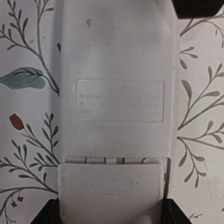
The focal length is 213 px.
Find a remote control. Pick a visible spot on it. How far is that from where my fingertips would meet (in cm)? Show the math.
Where the fingertips would meet: pixel (110, 211), depth: about 9.3 cm
Remote control: pixel (118, 80), depth: about 8.7 cm
Ahead = object depth - fingertip depth = 8.7 - 9.3 = -0.6 cm
Right of the fingertips: about 0.3 cm
Down from the fingertips: about -6.1 cm
Straight-line distance = sqrt(ahead^2 + right^2 + down^2) = sqrt((-0.6)^2 + 0.3^2 + (-6.1)^2) = 6.1 cm
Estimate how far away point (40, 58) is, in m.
0.106
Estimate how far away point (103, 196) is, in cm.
8.8
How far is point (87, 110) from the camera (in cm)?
8.8
